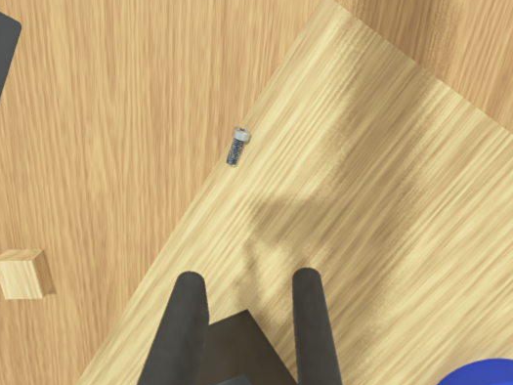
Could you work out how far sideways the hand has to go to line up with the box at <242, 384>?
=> 0.013 m left, roughly.
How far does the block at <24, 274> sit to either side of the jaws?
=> It comes to 0.181 m left.
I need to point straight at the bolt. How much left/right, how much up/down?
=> Translate 0.017 m left and 0.008 m up.
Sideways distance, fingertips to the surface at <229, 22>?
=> Close to 0.020 m left.
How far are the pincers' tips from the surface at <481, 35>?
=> 0.223 m in a straight line.
